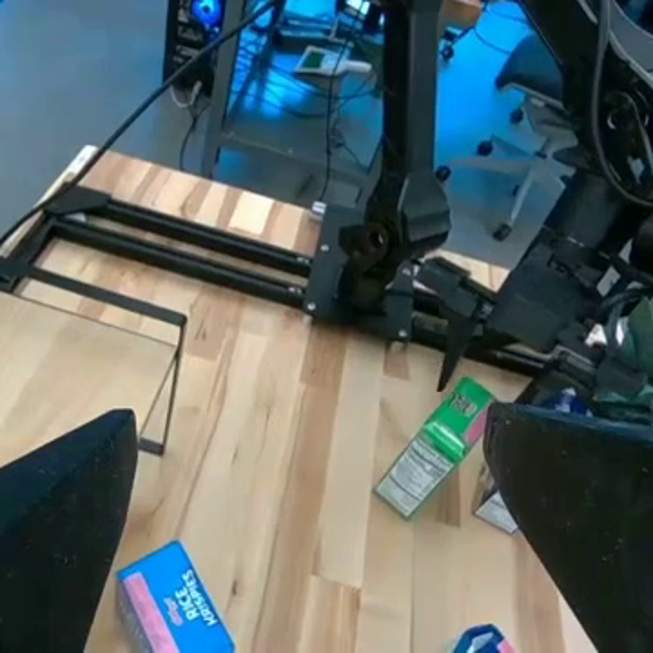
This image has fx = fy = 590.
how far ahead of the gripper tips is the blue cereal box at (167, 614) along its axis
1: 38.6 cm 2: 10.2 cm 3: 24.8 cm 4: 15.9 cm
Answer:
4
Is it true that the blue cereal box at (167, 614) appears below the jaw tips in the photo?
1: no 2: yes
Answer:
2
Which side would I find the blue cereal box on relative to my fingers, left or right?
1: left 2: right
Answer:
1
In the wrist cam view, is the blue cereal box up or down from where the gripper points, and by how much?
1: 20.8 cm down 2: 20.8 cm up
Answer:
1
